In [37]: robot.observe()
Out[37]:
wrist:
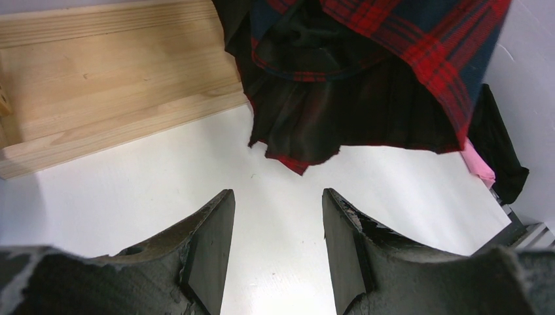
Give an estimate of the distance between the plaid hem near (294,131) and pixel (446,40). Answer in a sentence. The distance separating the plaid hem near (294,131) and pixel (446,40) is roughly 8.0 inches.
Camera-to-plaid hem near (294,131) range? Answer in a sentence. The distance between the camera and the plaid hem near (294,131) comes out to 14.1 inches.
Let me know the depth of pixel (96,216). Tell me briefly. Pixel (96,216) is at a depth of 15.3 inches.
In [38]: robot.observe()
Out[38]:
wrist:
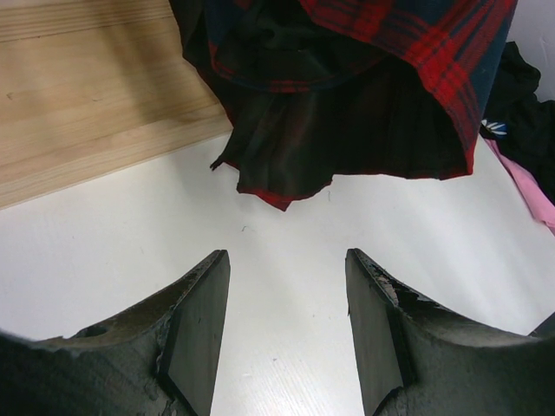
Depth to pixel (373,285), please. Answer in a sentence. Relative to the camera, pixel (373,285) sits at a depth of 3.9 inches.
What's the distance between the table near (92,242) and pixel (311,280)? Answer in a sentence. The direct distance between the table near (92,242) and pixel (311,280) works out to 10.2 inches.
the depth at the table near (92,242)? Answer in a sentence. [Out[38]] The camera is separated from the table near (92,242) by 16.5 inches.
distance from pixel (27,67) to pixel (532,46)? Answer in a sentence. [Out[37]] Pixel (532,46) lies at a distance from pixel (27,67) of about 36.6 inches.
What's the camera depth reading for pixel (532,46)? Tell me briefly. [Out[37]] The scene depth at pixel (532,46) is 22.6 inches.
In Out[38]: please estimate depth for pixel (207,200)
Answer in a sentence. From where the picture was taken, pixel (207,200) is about 18.9 inches away.
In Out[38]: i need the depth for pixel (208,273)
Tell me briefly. The camera is separated from pixel (208,273) by 4.4 inches.
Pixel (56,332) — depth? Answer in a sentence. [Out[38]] From the look of it, pixel (56,332) is 14.8 inches from the camera.
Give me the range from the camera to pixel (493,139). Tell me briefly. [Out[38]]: The scene depth at pixel (493,139) is 26.9 inches.
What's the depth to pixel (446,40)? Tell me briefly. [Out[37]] Along the camera's viewing axis, pixel (446,40) is 7.1 inches out.
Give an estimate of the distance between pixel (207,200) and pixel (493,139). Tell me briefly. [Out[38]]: Between pixel (207,200) and pixel (493,139), the distance is 21.5 inches.
